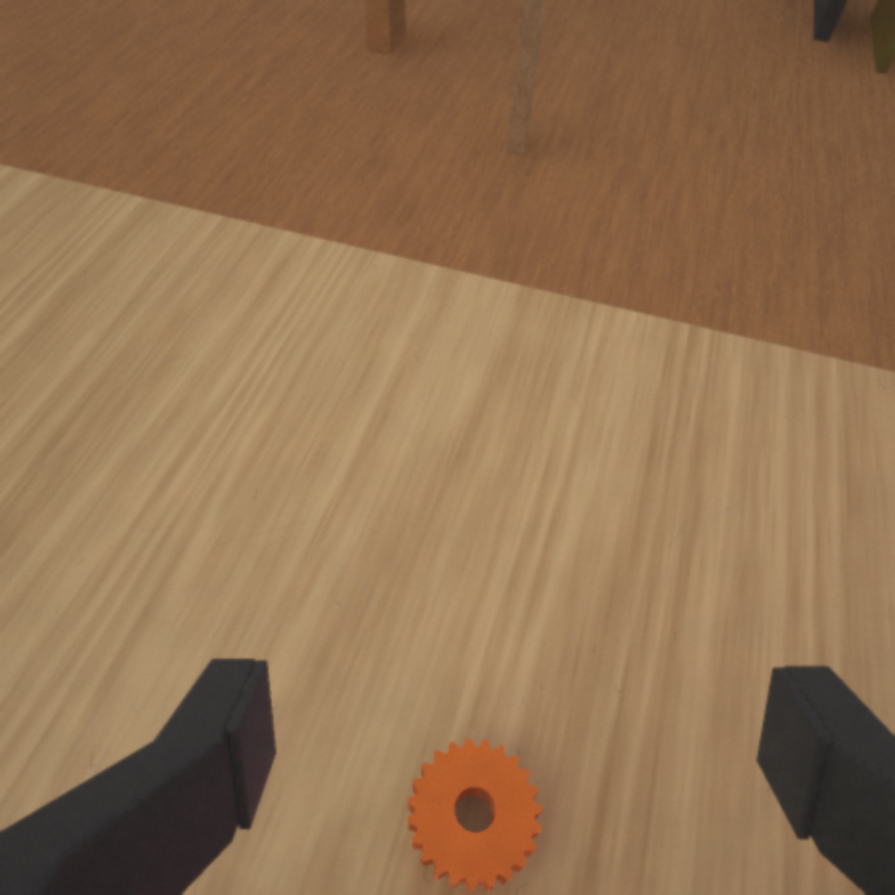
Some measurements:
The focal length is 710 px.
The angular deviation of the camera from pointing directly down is 36°.
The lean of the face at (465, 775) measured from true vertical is 90°.
